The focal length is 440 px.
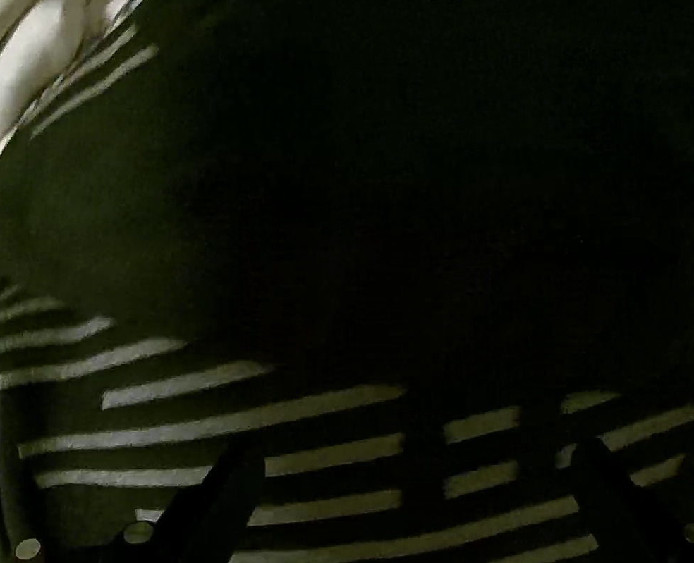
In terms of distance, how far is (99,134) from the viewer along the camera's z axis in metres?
0.200

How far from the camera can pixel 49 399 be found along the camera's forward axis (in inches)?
7.54

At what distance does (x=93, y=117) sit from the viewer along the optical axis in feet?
0.670

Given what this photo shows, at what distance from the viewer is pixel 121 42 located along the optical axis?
0.212 m

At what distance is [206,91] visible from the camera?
0.184m

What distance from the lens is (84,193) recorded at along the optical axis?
196 millimetres

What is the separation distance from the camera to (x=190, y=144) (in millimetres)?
181

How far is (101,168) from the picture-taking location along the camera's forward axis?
0.195m

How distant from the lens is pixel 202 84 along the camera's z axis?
0.185 m
